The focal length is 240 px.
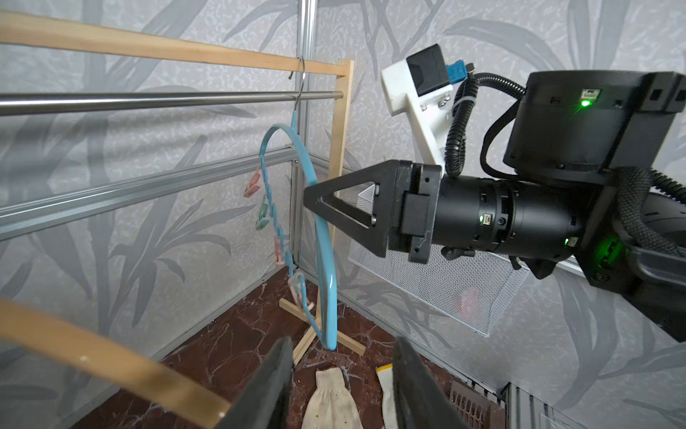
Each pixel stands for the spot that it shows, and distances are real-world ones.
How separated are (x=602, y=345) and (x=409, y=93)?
658 millimetres

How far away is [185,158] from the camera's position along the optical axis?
0.49 meters

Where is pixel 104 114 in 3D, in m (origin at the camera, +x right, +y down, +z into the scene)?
(-0.361, -0.141, 0.365)

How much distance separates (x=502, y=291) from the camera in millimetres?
515

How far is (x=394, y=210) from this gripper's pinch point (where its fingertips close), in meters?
0.10

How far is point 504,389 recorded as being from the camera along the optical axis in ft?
2.07

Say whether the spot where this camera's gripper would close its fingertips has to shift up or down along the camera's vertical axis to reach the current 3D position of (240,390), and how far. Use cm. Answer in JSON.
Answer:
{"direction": "down", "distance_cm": 30.9}

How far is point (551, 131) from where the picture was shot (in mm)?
148

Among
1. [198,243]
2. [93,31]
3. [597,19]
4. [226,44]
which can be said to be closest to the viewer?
[93,31]

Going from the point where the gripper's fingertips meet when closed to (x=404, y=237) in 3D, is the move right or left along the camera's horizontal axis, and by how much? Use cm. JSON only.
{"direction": "right", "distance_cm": 4.7}

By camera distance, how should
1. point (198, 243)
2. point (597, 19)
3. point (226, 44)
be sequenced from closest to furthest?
1. point (597, 19)
2. point (226, 44)
3. point (198, 243)

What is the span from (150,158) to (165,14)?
0.722 ft

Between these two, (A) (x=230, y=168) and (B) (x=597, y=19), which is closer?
(B) (x=597, y=19)

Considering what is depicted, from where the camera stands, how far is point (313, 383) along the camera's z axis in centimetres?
55.5

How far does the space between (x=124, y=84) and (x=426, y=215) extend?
484 millimetres

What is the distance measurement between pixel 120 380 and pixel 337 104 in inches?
15.52

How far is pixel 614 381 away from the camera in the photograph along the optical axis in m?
0.50

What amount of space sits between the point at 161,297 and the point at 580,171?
712mm

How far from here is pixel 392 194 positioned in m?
0.17

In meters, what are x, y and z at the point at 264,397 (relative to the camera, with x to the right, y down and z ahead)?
(-0.021, 0.048, 0.067)

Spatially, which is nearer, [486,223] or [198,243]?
[486,223]

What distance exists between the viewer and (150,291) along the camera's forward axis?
0.52 m

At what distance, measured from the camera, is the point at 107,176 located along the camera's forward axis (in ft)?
1.29

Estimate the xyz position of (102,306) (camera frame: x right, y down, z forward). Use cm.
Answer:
(-45.1, 16.4, 45.2)

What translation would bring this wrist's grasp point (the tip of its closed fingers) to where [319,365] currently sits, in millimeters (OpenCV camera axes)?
(-54, 299, 494)

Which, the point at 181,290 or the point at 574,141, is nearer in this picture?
the point at 574,141

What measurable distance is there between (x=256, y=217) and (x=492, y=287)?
0.63 m
